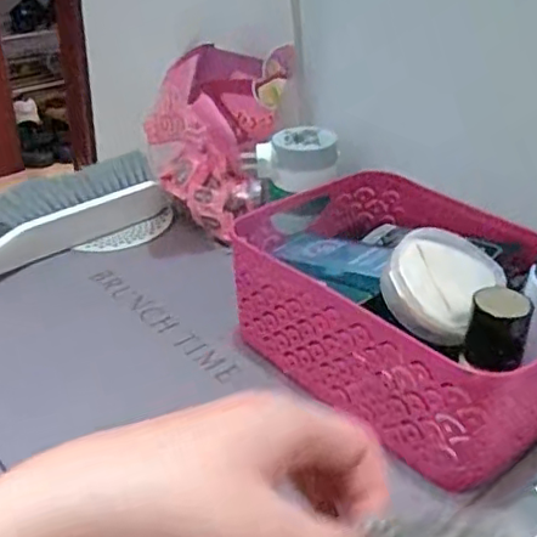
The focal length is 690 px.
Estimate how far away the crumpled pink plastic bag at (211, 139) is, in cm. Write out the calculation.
Opposite edges: (281, 46), (228, 243)
Real size ~ 20.2 cm
Apparent size = sqrt((281 - 228)**2 + (243 - 46)**2) = 204 px
Distance = focal length * real size / apparent size = 690 * 20.2 / 204 = 68.3 cm
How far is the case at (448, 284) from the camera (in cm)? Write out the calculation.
Opposite edges: (390, 255), (471, 316)
Real size ~ 6.4 cm
Apparent size = sqrt((471 - 390)**2 + (316 - 255)**2) = 101 px
Distance = focal length * real size / apparent size = 690 * 6.4 / 101 = 43.7 cm
